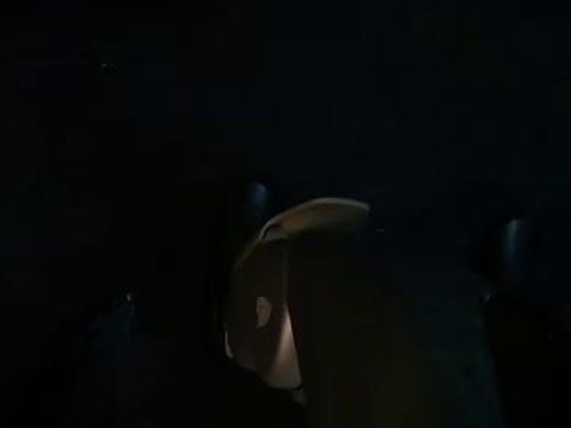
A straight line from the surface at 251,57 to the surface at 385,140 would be 7 inches long.
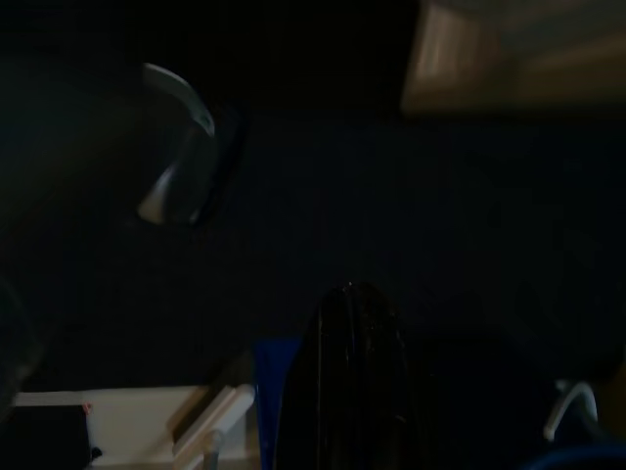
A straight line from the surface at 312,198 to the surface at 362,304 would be 22 inches long.
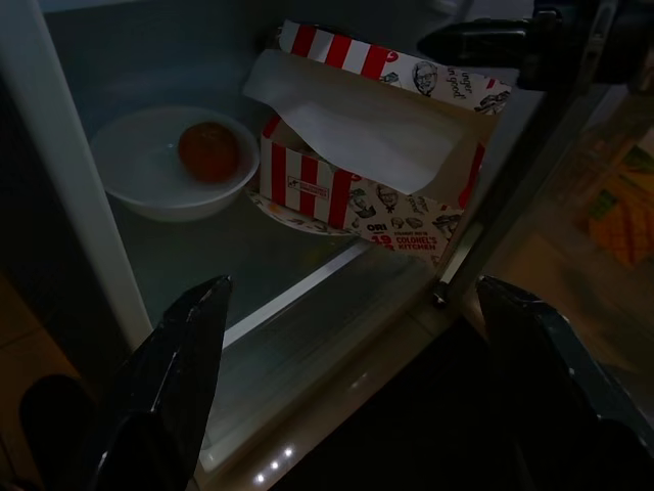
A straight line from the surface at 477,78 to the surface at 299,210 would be 8 inches long.
